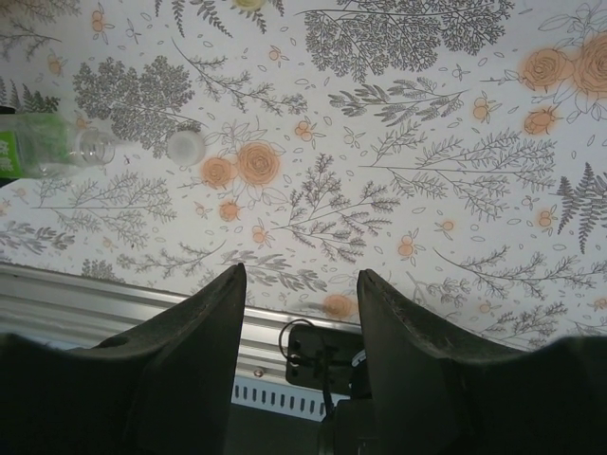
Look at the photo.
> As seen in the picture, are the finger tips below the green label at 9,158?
Yes
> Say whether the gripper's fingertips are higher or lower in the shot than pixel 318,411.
Higher
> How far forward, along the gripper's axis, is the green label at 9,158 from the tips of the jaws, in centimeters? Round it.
About 16 centimeters
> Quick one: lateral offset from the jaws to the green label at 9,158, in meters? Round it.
Left by 0.25 meters
